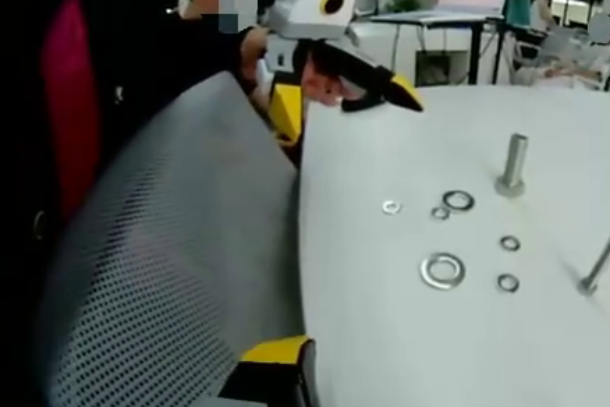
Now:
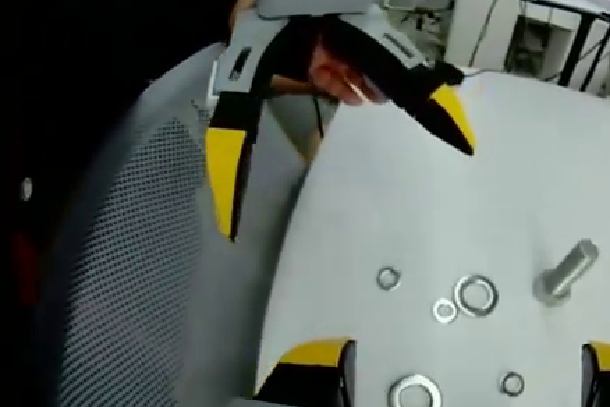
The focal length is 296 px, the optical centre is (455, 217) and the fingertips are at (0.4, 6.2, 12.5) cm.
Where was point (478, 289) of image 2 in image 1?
[457, 197]
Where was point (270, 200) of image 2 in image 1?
[279, 191]
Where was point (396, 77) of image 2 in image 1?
[366, 74]
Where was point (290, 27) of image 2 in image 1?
[299, 46]
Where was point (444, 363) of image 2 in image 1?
[453, 242]
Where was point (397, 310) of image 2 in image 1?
[404, 222]
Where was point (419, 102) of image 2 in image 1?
[384, 86]
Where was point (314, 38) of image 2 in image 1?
[306, 58]
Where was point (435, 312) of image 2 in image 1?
[432, 216]
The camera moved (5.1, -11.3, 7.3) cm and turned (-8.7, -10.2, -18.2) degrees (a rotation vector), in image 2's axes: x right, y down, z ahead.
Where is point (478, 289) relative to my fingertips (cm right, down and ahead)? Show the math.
Same point in image 1: (457, 197)
Lens distortion: small
Corrected for the turn = (457, 197) rotated by (8.7, 10.2, 18.2) degrees = (524, 161)
Parallax in y = 161 - 289 = -128 px
Pixels from centre = 161 - 217 = -56 px
Depth = (focal length × move down - pixels from centre × move ahead) / parallax = (296 × (-11.3) - (-56) × 7.3) / (-128) = (-3344.8 - (-408.8)) / (-128) = -2936 / (-128) = 22.9 cm
Right of the camera = (x - centre x) × depth / focal length = (478 - 455) × 22.9 / 296 = 1.8 cm
Down from the camera = (y - centre y) × depth / focal length = (289 - 217) × 22.9 / 296 = 5.6 cm
Offset = (right, down, depth) - fingertips = (1.8, 5.6, 22.9) - (0.4, 6.2, 12.5) = (1.4, -0.6, 10.4) cm
If I closed now, would that point be between the fingertips? no
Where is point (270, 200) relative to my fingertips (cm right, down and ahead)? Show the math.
Same point in image 1: (279, 191)
Lens distortion: too large to triangulate
Depth by eye ≈ 23.1 cm
Right of the camera ≈ -16.8 cm
Down from the camera ≈ -1.6 cm
Offset = (right, down, depth) - fingertips = (-16.8, -1.6, 23.1) - (0.4, 6.2, 12.5) = (-17.2, -7.8, 10.6) cm
If I closed now, would that point be between the fingertips? no
